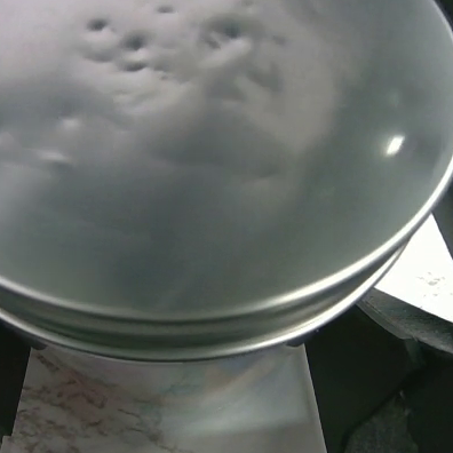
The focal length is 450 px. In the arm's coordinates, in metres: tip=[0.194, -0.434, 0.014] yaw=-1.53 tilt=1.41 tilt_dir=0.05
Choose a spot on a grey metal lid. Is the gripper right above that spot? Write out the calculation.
Grey metal lid: pixel (168, 124)
Where the gripper would land: (169, 262)
Gap right in the image ≈ 0.004 m
Gap up in the image ≈ -0.019 m, ignoring height (the point only appears above the landing spot because of the viewpoint)
Image right, in the arm's axes = (cos(yaw), sin(yaw)) = (cos(-1.53), sin(-1.53)) = (0.041, -0.999)
Image up, in the arm's axes = (-sin(yaw), cos(yaw)) = (0.999, 0.041)
Move = gap right × image right + gap up × image up = 0.004 × (0.041, -0.999) + (-0.019) × (0.999, 0.041) = (-0.019, -0.005) m
Goal = tip + move = (0.194, -0.434) + (-0.019, -0.005) = (0.175, -0.439) m
Distance to move = √((-0.019)² + (-0.005)²) = 0.01965 m
Lined up (within 0.02 m)? 0.01965 < 0.02, so yes
